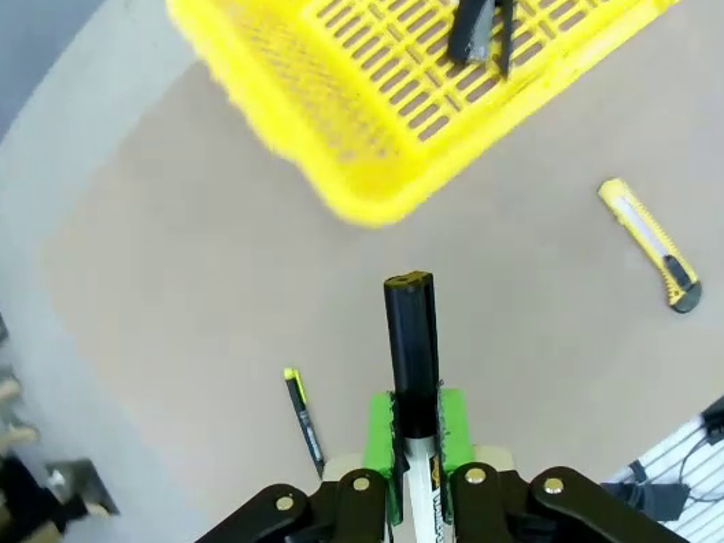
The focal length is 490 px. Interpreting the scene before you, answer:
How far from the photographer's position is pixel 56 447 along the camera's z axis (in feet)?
5.955

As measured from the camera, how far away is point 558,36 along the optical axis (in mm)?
380

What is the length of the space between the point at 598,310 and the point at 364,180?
27.0 cm

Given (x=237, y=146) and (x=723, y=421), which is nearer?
(x=237, y=146)

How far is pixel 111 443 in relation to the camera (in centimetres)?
172.2

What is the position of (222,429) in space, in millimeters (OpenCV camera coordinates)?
(-161, 179, 531)

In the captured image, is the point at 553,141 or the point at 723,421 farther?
the point at 723,421

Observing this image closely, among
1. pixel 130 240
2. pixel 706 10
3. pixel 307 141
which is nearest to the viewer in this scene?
pixel 307 141

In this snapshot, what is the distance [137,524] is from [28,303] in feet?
3.387

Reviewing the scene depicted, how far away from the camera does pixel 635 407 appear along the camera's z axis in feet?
1.398

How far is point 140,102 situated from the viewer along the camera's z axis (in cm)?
149.3

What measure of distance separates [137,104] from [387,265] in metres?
1.414

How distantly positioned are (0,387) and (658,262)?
2.500 meters

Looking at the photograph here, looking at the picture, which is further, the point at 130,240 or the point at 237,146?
the point at 130,240

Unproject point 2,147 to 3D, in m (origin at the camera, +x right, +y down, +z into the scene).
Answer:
(-1.527, -0.538, 1.666)

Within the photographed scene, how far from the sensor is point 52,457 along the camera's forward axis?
1.836m

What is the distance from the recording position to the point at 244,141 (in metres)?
0.468

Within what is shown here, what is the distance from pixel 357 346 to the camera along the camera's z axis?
0.477m

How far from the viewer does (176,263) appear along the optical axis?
1.666ft

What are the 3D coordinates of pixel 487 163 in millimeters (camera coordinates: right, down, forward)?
(110, -96, 423)

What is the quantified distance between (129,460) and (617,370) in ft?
6.069

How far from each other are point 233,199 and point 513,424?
1.170ft

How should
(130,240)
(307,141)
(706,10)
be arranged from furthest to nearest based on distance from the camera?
(130,240)
(706,10)
(307,141)
